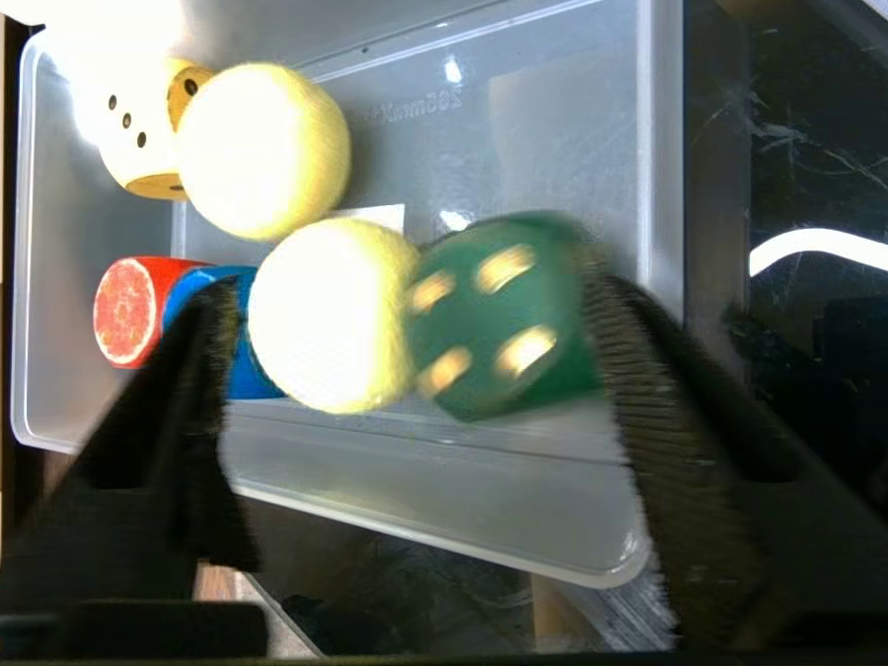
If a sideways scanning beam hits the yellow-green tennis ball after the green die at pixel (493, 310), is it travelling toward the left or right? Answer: left
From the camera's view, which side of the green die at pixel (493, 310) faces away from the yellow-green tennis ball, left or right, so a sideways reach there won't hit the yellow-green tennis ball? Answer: right
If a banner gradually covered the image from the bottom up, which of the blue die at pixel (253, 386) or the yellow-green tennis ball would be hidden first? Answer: the blue die
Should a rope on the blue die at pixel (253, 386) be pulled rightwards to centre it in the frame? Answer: yes
